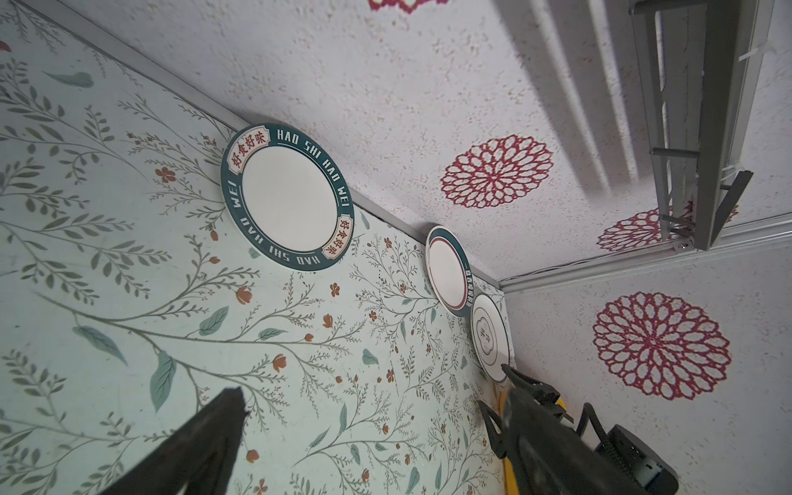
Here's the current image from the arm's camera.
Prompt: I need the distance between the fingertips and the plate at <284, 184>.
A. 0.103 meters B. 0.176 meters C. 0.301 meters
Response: C.

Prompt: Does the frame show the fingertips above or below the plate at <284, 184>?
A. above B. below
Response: B.

